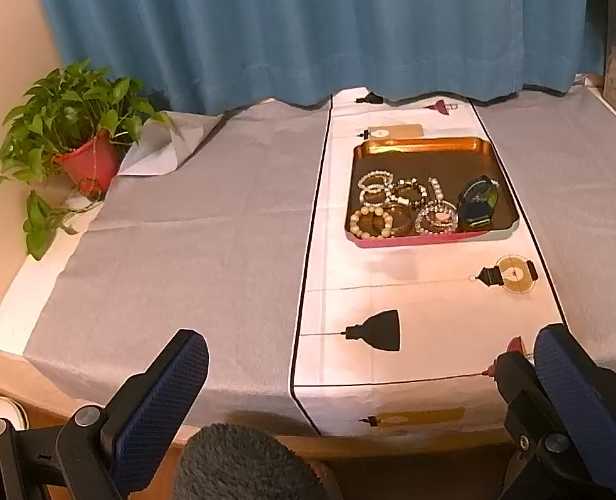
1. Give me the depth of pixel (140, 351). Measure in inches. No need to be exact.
19
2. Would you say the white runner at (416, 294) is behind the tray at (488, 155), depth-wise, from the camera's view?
no
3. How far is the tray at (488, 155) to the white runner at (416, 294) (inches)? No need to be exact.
13
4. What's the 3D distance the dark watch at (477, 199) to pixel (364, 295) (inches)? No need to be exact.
9
